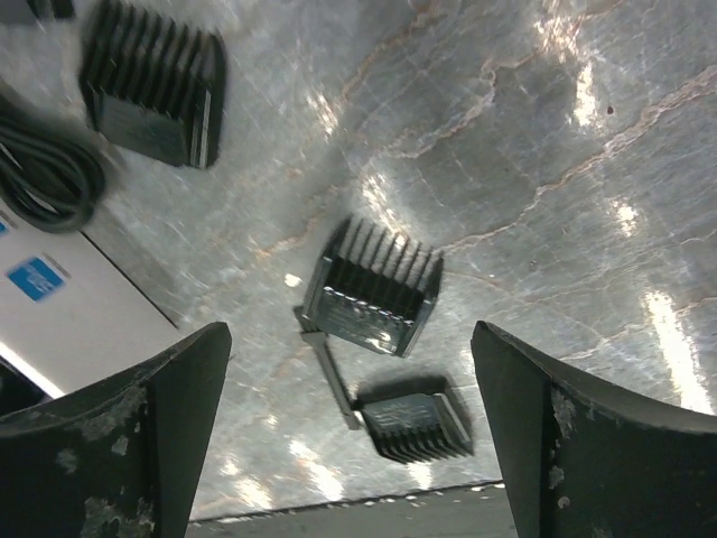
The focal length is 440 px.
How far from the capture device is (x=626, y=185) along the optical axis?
14.0 cm

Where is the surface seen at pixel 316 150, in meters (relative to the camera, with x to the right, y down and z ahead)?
(-0.014, -0.043, 0.157)

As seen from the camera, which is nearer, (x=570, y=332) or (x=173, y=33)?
(x=173, y=33)

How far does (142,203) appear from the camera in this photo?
187mm

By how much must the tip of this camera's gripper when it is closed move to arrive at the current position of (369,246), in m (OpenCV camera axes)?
(0.007, -0.030, 0.024)

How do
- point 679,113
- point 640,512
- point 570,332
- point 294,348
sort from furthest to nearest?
1. point 294,348
2. point 570,332
3. point 679,113
4. point 640,512

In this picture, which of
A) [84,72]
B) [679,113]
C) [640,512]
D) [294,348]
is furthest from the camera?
[294,348]

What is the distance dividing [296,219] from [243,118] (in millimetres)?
42

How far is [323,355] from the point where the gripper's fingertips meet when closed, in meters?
0.063

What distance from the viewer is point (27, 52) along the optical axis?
0.162m

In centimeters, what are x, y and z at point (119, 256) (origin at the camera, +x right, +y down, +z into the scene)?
(-11.2, -0.7, 20.5)

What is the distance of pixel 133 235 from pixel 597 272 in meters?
0.193

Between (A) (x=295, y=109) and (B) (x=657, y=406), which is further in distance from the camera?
(A) (x=295, y=109)

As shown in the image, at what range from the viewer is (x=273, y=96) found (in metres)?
0.150

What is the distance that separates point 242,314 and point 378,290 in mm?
72

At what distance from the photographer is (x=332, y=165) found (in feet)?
0.520

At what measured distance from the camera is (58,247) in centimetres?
18.4

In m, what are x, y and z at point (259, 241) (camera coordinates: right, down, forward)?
(-0.041, -0.012, 0.184)

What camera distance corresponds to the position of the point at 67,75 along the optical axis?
0.535 feet

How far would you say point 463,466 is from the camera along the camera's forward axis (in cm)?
23.0

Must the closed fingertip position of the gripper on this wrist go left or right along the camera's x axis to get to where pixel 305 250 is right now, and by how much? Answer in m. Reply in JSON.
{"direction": "left", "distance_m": 0.019}

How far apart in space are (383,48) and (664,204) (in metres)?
0.103

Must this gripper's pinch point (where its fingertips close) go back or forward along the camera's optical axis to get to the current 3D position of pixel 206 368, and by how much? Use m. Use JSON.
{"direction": "back", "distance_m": 0.024}

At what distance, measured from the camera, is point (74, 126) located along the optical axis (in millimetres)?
174

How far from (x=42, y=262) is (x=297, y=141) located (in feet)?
0.382

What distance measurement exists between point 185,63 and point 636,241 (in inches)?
6.45
